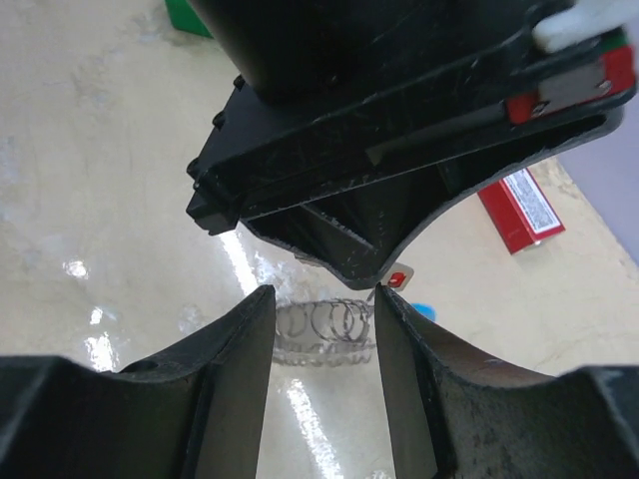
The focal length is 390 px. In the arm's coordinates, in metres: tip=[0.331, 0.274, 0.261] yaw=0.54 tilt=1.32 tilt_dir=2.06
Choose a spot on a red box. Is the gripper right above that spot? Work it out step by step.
Red box: at (524, 219)
Where the gripper would land: (323, 292)
Gap right in the image ~ 0.265 m
Gap up in the image ~ 0.165 m
Image right, in the arm's axes = (cos(yaw), sin(yaw)) = (cos(0.54), sin(0.54)) = (0.858, 0.514)
Image up, in the arm's axes = (-sin(yaw), cos(yaw)) = (-0.514, 0.858)
Move = gap right * image right + gap up * image up = 0.265 * (0.858, 0.514) + 0.165 * (-0.514, 0.858) = (0.143, 0.278) m
Goal = tip + move = (0.331, 0.274) + (0.143, 0.278) = (0.474, 0.552) m
Distance to move = sqrt(0.143**2 + 0.278**2) = 0.313 m
Lined up (within 0.02 m)? 0.313 >= 0.02, so no
